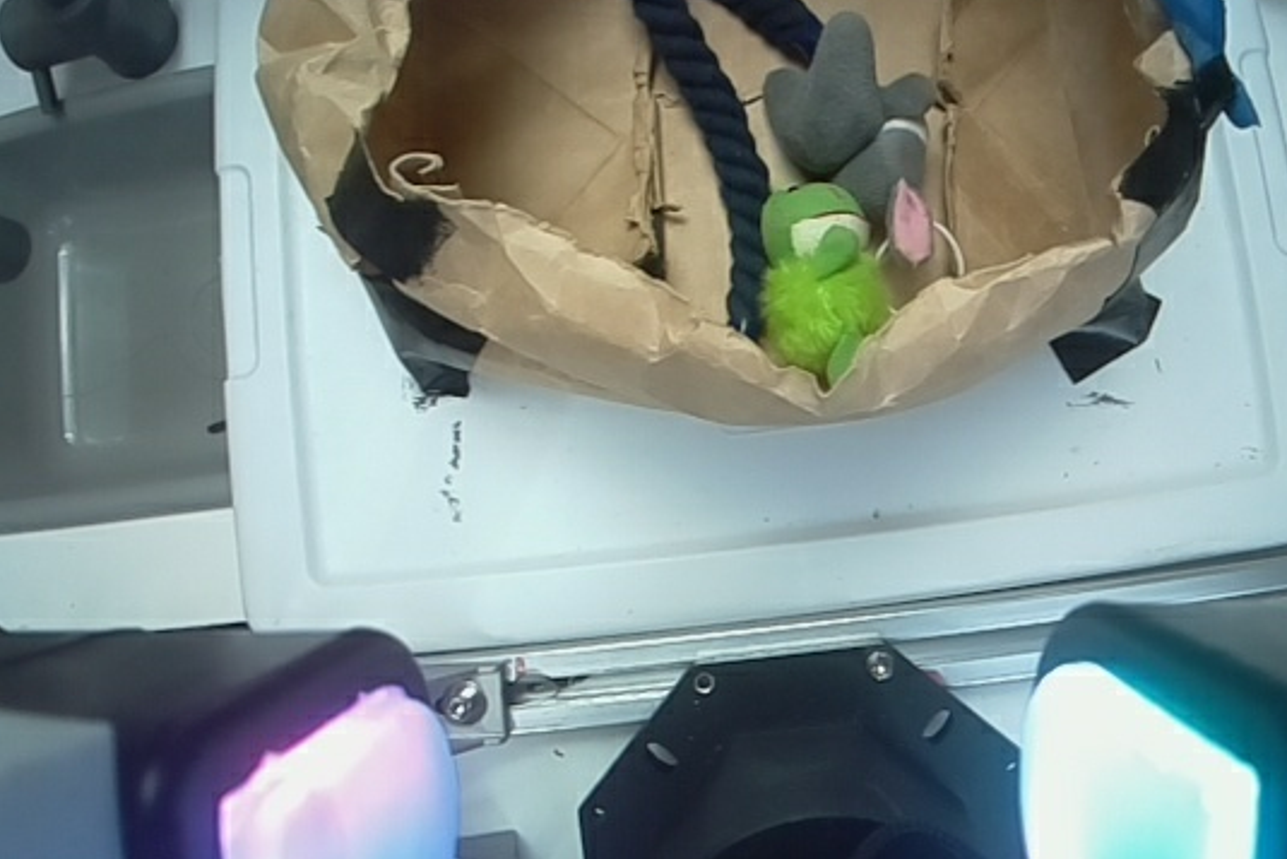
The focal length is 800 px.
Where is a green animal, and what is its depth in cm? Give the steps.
Pixel: (823, 292)
Edges: (763, 285), (883, 282)
Span in pixels = √((883 - 763)² + (285 - 282)²) = 120 px
Physical span ≈ 3.7 cm
Distance = focal length · physical span / span in pixels = 800 · 3.7 / 120 = 24.7 cm
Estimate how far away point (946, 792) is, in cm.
23.9
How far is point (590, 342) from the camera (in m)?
0.172
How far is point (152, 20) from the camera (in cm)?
30.5
